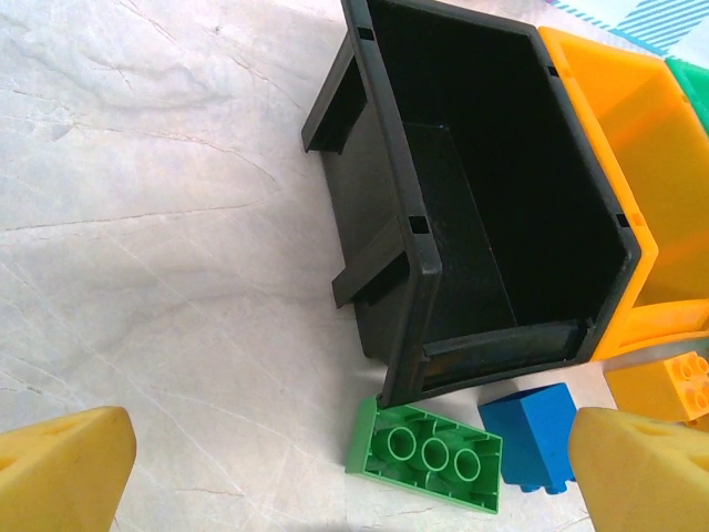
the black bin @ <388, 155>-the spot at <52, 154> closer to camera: The black bin @ <388, 155>.
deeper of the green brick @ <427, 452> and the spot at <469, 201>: The spot at <469, 201>.
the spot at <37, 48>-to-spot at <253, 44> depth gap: 5.4 centimeters.
